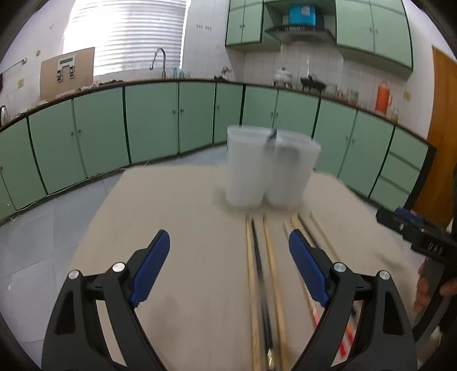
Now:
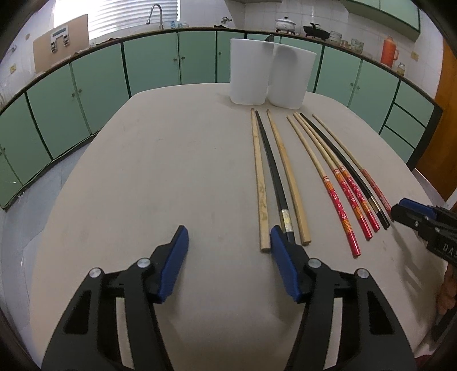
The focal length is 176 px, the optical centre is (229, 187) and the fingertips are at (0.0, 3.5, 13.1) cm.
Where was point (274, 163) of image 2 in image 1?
[266, 299]
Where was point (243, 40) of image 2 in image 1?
[243, 139]
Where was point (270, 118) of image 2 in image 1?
[265, 230]
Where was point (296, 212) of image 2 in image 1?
[280, 348]
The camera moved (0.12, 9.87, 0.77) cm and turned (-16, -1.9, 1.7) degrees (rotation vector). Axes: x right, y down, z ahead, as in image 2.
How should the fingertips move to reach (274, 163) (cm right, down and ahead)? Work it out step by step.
In image 1: (266, 299)
Lens distortion: too large to triangulate
Estimated depth ≈ 18.0 cm
Right of the camera ≈ 4.8 cm
Down from the camera ≈ -2.5 cm
Offset = (right, down, depth) - fingertips = (4.8, -2.5, 18.0) - (0.0, 3.5, 13.1) = (4.8, -6.0, 4.9) cm
Between the fingers? no
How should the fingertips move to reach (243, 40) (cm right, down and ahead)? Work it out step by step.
In image 1: (243, 139)
Lens distortion: too large to triangulate
Estimated depth ≈ 20.0 cm
Right of the camera ≈ 2.1 cm
Down from the camera ≈ -22.5 cm
Offset = (right, down, depth) - fingertips = (2.1, -22.5, 20.0) - (0.0, 3.5, 13.1) = (2.1, -26.0, 6.9) cm
Between the fingers? no
